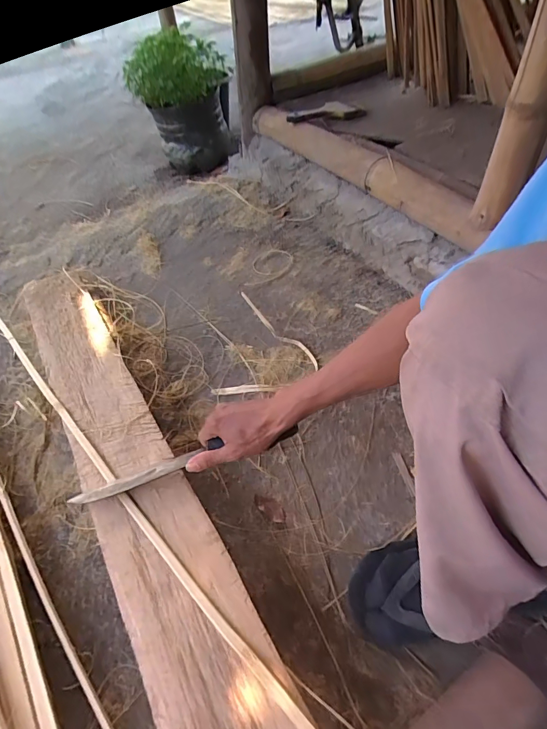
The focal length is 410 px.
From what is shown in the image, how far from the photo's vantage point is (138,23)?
1.95 m

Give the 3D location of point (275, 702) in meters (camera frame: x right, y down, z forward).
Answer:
(0.002, 0.310, 0.376)

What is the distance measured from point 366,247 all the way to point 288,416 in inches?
24.41

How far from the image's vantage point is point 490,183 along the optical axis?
0.67m

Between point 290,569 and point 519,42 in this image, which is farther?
point 519,42

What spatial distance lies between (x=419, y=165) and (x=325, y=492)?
0.70 metres

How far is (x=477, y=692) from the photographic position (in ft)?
1.36

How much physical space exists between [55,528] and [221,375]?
35.9 centimetres

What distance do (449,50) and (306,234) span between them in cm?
61.4

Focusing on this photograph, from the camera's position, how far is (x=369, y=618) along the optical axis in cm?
48.2

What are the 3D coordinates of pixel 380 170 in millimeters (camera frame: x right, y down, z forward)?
(231, -419, 887)

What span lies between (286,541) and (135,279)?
0.71m

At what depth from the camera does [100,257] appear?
101.6 cm

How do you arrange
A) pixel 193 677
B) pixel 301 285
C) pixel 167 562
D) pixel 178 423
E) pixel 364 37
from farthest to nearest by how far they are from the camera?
pixel 364 37, pixel 301 285, pixel 178 423, pixel 167 562, pixel 193 677

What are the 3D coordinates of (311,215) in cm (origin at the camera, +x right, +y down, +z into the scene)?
(9.9, -39.2, 108.1)

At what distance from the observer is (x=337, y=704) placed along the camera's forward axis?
452mm

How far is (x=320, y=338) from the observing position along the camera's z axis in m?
0.83

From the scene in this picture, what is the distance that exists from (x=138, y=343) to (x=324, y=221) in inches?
22.97

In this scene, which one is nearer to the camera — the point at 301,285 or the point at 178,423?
the point at 178,423

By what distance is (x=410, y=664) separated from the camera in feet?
1.55

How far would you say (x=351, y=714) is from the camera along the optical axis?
0.45 metres

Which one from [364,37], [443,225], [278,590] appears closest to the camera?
[278,590]

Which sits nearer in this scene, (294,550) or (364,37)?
(294,550)
